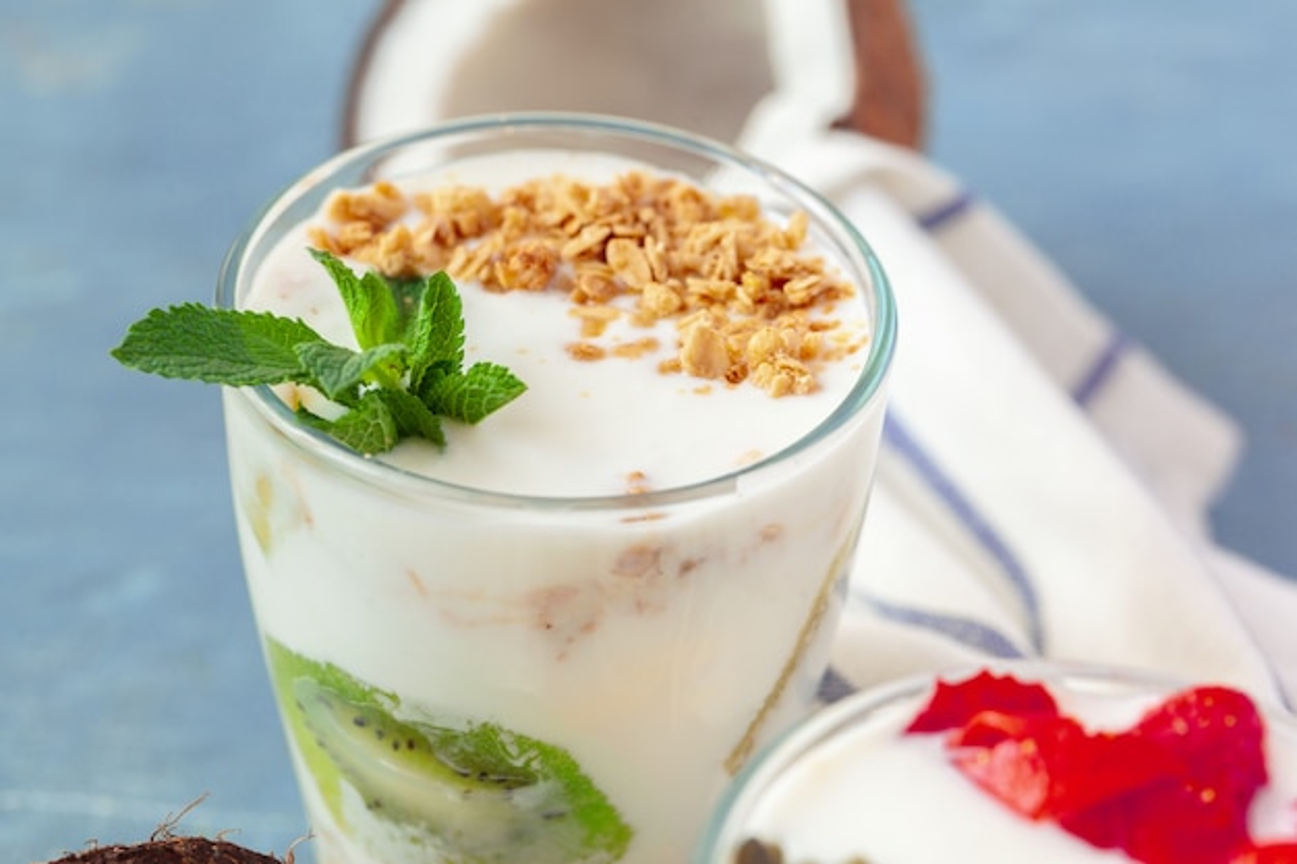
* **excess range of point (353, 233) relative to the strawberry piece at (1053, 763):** 52 mm.
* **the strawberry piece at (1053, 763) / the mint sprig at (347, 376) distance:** 90 mm.
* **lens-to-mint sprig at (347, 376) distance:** 330 mm.
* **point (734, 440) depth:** 340 mm.
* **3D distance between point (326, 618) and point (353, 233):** 53 mm.
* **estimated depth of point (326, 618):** 345 mm.
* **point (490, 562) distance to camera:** 328 mm.
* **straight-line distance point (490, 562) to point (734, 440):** 33 mm.
